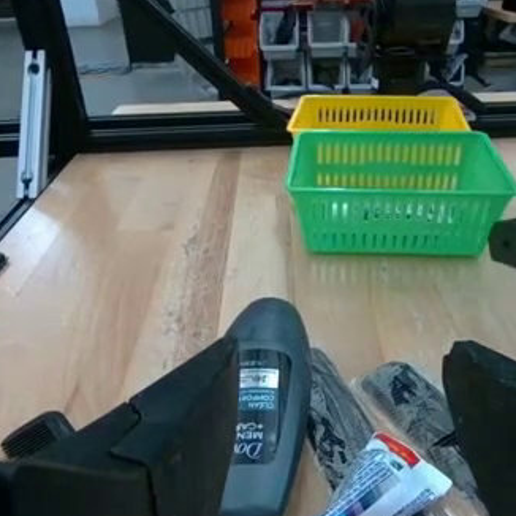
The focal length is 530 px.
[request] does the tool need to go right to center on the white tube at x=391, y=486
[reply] yes
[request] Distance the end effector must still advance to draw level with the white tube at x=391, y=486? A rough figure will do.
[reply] 0.06 meters in the pointing direction.
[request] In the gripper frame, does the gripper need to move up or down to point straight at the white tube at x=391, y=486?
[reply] Move down.
